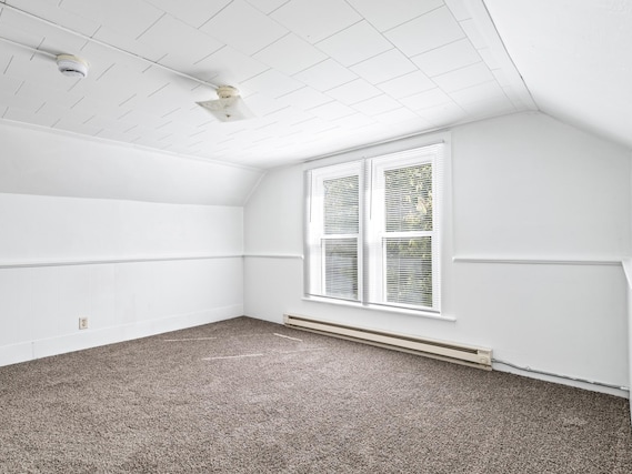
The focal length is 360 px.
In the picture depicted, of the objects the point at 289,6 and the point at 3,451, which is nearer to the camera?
the point at 289,6

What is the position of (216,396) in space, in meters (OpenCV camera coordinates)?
(-0.75, 1.20, 2.72)

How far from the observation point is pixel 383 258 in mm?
4043

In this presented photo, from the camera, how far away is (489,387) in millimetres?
2805

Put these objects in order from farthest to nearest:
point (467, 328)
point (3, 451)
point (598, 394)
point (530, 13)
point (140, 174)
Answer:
point (140, 174) → point (467, 328) → point (598, 394) → point (3, 451) → point (530, 13)

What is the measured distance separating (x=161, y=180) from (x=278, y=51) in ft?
9.39

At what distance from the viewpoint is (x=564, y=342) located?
2.82 metres

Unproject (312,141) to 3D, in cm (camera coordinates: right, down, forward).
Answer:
(-4, -100, 379)

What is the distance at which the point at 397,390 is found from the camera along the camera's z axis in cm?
279

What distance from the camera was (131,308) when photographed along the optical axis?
14.4ft

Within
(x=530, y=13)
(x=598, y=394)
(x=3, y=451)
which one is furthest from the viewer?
(x=598, y=394)

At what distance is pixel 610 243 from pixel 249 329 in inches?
152

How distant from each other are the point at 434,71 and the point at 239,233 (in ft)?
12.9

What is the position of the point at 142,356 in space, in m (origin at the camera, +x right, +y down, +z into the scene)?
(-1.77, 1.22, 3.68)

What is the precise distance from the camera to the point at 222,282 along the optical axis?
210 inches

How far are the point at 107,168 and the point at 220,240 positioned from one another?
1875mm

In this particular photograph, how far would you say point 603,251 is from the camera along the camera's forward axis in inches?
105

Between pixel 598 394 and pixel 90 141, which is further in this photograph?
pixel 90 141

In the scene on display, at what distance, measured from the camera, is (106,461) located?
192 cm

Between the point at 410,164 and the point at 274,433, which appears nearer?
the point at 274,433

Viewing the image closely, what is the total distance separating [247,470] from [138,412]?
42.2 inches

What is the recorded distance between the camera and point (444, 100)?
2796 mm

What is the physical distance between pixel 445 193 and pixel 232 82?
2.18 m
